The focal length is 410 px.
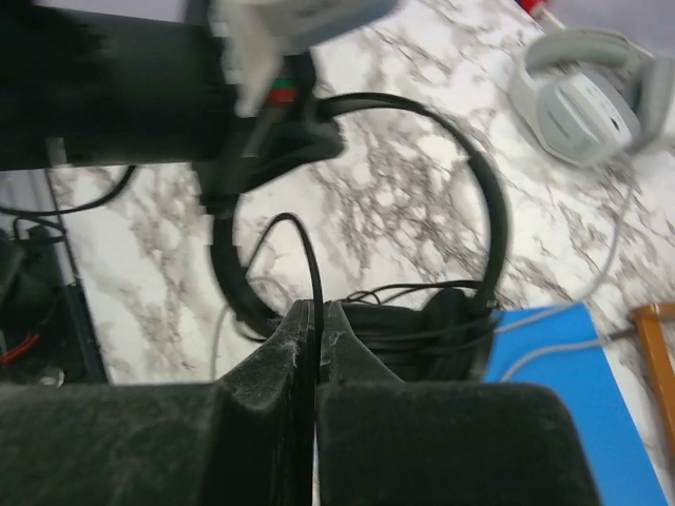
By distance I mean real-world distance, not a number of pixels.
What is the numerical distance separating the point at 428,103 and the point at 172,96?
1.511 feet

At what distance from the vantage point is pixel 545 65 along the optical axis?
0.56 m

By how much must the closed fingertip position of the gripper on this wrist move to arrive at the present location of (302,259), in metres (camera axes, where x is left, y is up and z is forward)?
(0.038, 0.015, 0.324)

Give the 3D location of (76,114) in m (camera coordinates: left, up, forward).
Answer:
(0.090, 0.048, 0.139)

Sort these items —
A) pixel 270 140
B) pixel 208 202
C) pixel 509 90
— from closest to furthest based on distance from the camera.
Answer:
1. pixel 270 140
2. pixel 208 202
3. pixel 509 90

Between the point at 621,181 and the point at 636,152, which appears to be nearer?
the point at 636,152

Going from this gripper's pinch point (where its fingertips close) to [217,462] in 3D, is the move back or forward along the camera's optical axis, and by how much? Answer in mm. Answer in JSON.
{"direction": "back", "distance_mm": 112}

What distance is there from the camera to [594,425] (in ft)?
1.27

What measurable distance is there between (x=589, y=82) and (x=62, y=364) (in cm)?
63.4

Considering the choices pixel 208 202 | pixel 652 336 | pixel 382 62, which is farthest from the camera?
pixel 382 62

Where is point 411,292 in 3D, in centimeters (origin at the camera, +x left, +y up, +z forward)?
(-7.8, -4.0, 45.5)

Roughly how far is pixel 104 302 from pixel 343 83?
1.343ft

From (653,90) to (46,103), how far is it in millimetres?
552

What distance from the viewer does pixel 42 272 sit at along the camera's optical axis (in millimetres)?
467

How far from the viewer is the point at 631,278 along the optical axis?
454 mm

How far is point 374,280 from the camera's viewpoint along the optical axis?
46.1cm

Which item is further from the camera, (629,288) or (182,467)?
(629,288)

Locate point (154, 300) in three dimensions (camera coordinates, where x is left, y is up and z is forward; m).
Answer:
(0.209, -0.050, 0.461)

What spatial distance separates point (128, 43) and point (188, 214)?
0.37m

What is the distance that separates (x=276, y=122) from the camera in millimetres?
160

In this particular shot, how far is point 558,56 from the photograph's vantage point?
21.58 inches

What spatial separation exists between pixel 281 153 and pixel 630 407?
0.42 metres

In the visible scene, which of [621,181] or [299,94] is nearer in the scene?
[299,94]

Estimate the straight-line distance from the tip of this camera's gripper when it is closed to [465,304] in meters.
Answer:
0.10

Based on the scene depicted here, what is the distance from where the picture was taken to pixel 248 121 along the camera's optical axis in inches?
5.99

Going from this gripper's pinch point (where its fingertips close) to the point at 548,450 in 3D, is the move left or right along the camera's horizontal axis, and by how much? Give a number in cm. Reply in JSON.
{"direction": "right", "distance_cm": 2.1}

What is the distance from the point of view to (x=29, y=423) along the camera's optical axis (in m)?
0.03
